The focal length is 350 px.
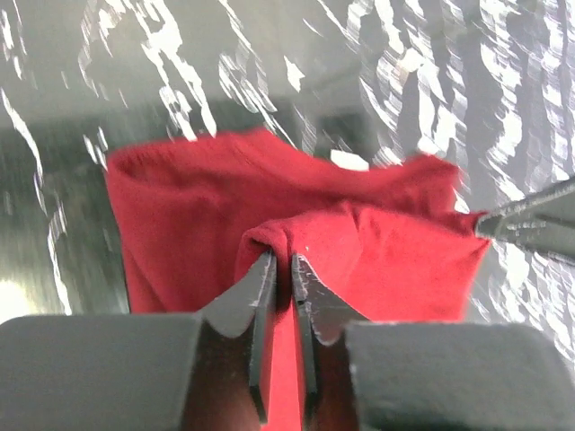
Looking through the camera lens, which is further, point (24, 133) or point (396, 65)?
point (396, 65)

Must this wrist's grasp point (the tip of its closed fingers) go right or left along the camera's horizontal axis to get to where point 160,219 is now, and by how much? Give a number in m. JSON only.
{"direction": "left", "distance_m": 0.066}

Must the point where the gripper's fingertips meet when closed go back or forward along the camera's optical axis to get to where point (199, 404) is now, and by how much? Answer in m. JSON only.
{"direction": "back", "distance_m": 0.106}

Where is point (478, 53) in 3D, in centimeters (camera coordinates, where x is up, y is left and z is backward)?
(15.5, -17.8, -32.5)

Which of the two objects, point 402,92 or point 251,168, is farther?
point 402,92

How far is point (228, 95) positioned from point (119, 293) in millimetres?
131

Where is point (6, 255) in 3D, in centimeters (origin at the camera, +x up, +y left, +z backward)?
(-1.8, 13.6, -16.6)

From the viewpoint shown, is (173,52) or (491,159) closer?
(173,52)

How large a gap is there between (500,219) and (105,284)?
247mm

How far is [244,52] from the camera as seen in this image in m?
0.216

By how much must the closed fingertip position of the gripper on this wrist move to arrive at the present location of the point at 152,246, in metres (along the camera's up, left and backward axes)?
(0.005, 0.070, -0.035)

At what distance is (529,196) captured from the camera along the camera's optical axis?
0.738 feet

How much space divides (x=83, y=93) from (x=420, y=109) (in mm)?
248

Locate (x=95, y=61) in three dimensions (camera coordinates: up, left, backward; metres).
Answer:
(0.081, 0.099, -0.178)

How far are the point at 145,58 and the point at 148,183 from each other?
6.9 cm

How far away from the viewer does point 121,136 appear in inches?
7.35

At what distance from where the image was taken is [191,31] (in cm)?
20.0

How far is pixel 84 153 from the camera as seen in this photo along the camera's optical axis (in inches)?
7.04

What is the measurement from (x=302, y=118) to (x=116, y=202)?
5.09 inches

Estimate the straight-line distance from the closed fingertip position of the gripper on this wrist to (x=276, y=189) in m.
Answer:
0.065

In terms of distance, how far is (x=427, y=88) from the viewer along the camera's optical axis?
296mm

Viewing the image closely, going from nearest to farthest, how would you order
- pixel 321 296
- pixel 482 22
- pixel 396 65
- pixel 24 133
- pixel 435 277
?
pixel 321 296 → pixel 24 133 → pixel 435 277 → pixel 396 65 → pixel 482 22

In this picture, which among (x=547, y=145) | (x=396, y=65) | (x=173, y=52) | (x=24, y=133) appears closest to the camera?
(x=24, y=133)

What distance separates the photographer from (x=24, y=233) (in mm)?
169

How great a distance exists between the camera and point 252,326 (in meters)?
0.076

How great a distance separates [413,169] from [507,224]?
0.078 m

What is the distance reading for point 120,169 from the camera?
7.15 inches
